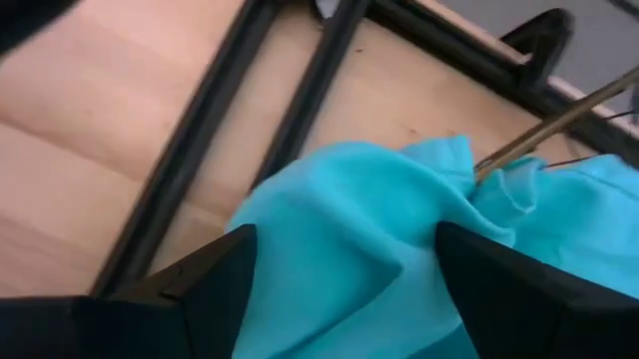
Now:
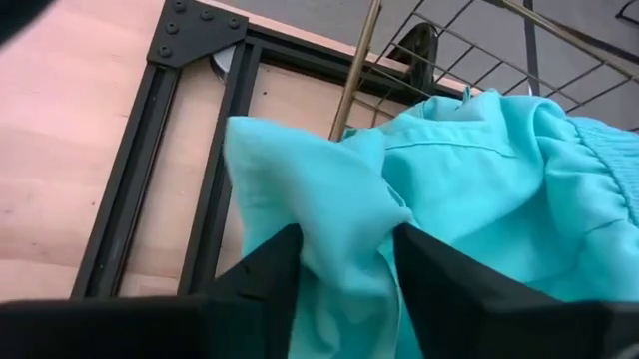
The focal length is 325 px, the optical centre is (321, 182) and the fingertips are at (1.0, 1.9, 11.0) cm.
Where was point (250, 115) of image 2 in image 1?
[339, 70]
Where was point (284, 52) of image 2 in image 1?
[392, 9]
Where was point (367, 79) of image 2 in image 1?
[472, 60]
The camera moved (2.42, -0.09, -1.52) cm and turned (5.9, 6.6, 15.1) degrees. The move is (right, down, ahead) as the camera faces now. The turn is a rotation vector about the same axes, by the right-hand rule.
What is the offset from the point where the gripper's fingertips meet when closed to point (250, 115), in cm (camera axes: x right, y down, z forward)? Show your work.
In image 1: (339, 70)
Lens distortion: small
With the camera's turn undone = (339, 70) rotated by (-5.9, -6.6, -15.1) degrees = (277, 110)
Disparity in x = 277 - 250 = 27 px
Pixels from centre = 277 - 321 = -44 px
Depth = (focal length * move right - pixels from centre * move ahead) / disparity = (325 * 2.42 - (-44) * (-1.52)) / 27 = (786.5 - 66.88) / 27 = 719.62 / 27 = 26.7 cm
Right of the camera = (x - centre x) * depth / focal length = (250 - 321) * 26.7 / 325 = -5.8 cm
Down from the camera = (y - centre y) * depth / focal length = (115 - 182) * 26.7 / 325 = -5.5 cm
Offset = (right, down, depth) - fingertips = (-5.8, -5.5, 26.7) - (1.0, 1.9, 11.0) = (-6.8, -7.4, 15.7) cm
Between the fingers? no
